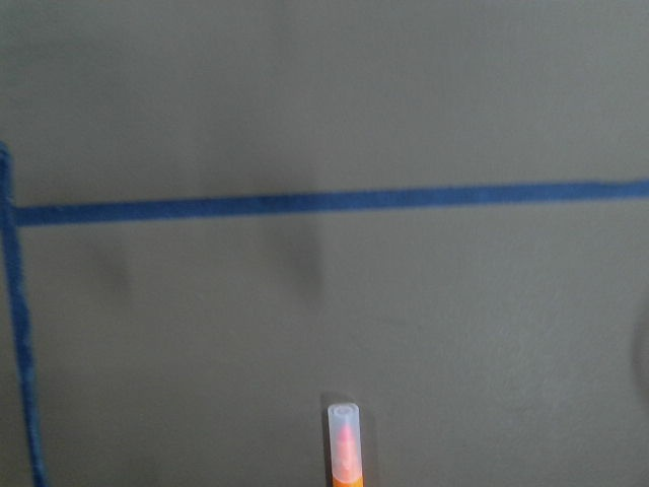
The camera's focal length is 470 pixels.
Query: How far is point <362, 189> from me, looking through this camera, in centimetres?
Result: 23.3
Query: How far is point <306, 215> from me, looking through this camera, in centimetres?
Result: 23.4
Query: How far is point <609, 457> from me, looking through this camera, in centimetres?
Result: 25.4
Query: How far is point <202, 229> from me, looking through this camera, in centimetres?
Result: 23.4
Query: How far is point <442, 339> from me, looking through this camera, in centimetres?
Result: 24.4
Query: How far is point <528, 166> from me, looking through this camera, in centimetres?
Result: 23.2
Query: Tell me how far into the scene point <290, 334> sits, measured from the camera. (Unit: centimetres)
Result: 24.2
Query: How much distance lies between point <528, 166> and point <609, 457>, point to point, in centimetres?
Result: 16.4
